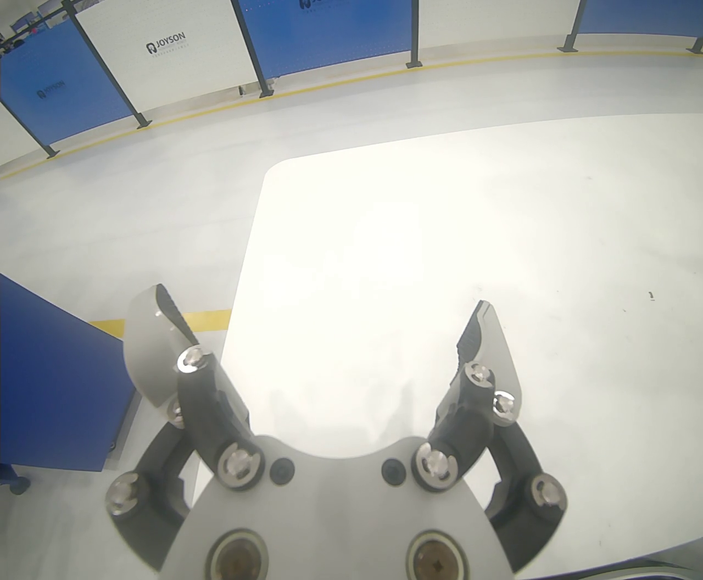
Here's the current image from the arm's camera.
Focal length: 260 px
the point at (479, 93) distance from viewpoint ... 199cm
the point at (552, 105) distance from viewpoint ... 174cm
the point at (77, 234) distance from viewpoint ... 185cm
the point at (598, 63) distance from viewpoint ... 204cm
